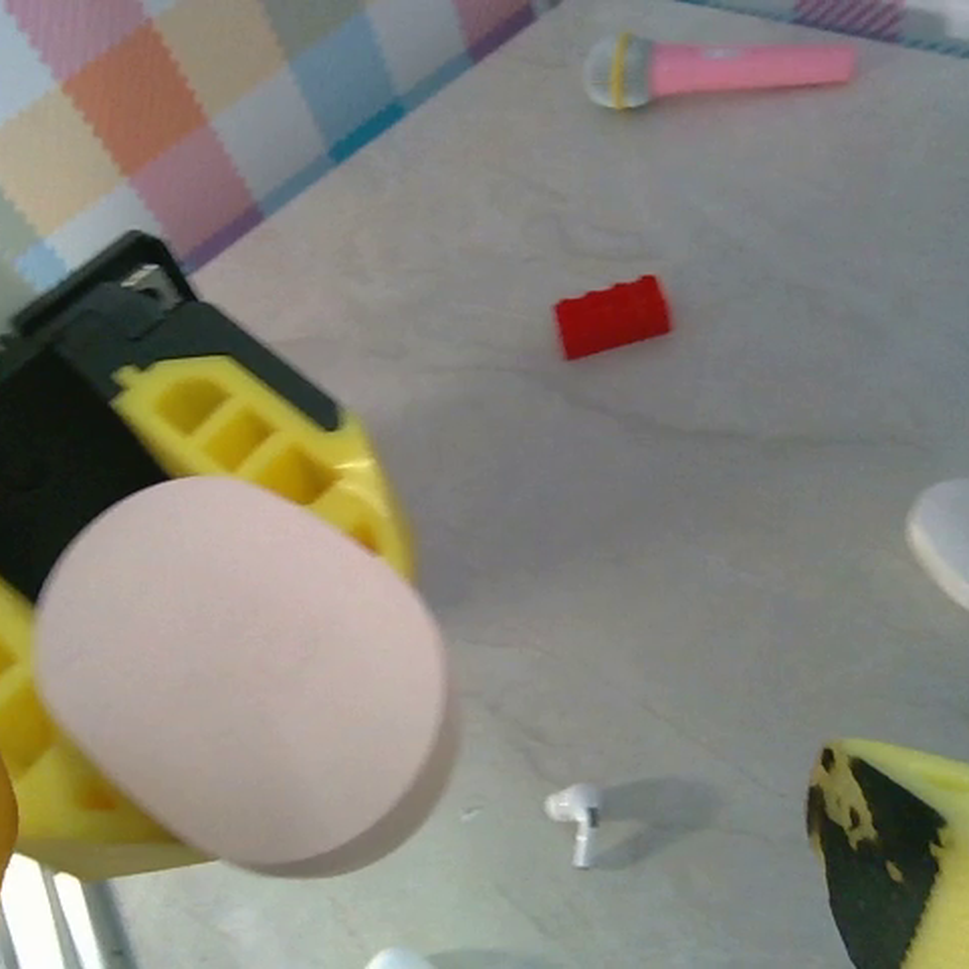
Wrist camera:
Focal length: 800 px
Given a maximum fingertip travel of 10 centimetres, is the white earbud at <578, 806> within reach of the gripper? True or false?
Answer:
false
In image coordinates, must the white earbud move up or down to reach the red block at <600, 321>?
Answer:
up
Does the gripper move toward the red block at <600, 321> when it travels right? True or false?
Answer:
true
